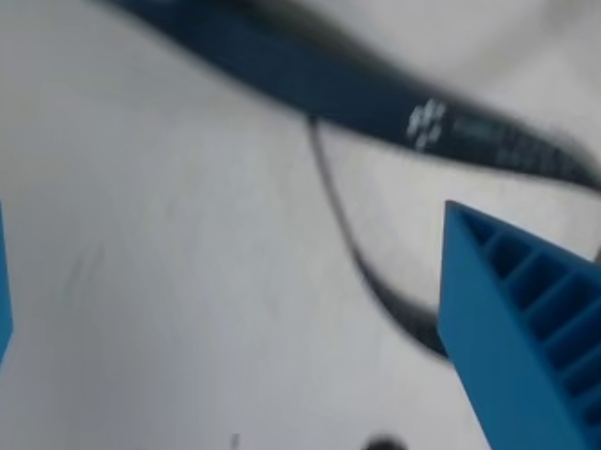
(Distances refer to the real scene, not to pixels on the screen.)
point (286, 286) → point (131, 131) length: 7.6 cm
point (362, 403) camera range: 39.7 cm
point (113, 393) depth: 38.7 cm
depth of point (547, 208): 37.2 cm
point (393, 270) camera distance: 37.7 cm
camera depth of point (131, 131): 34.9 cm
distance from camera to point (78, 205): 35.8 cm
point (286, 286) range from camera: 37.6 cm
